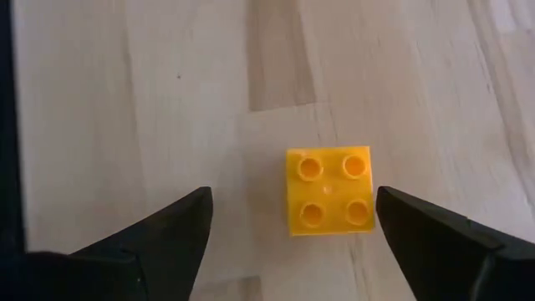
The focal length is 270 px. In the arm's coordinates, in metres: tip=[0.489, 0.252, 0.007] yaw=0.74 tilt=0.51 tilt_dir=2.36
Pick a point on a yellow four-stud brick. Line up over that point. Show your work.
Yellow four-stud brick: pixel (328, 191)
Spot straight below the gripper: (298, 196)
Error right in the picture ≈ 0.010 m
Error up in the picture ≈ 0.002 m
Picture right, in the arm's axes = (cos(yaw), sin(yaw)) = (cos(0.74), sin(0.74)) = (0.738, 0.674)
Picture up, in the arm's axes = (-sin(yaw), cos(yaw)) = (-0.674, 0.738)
Move = error right × picture right + error up × picture up = 0.010 × (0.738, 0.674) + 0.002 × (-0.674, 0.738) = (0.006, 0.008) m
New position = tip + move = (0.489, 0.252) + (0.006, 0.008) = (0.495, 0.260) m
Distance to move = √(0.006² + 0.008²) = 0.010 m
Lined up before the move (within 0.02 m)? 0.010 < 0.02, so yes
